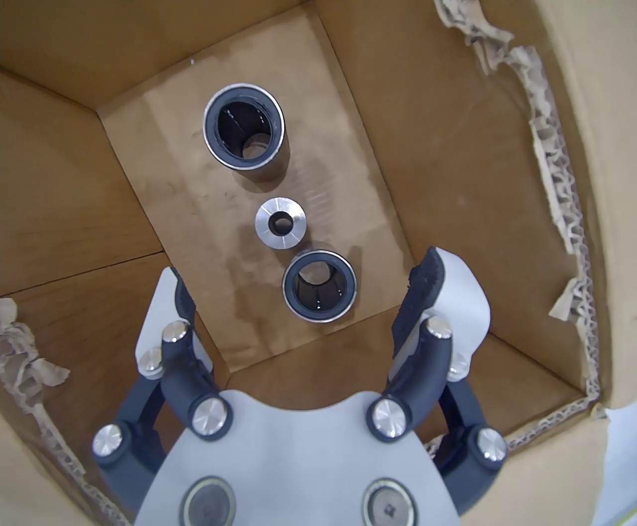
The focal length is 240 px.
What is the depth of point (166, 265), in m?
0.215
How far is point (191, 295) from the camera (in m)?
0.229
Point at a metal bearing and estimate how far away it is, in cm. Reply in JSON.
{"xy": [244, 123], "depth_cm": 17.3}
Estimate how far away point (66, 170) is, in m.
0.150
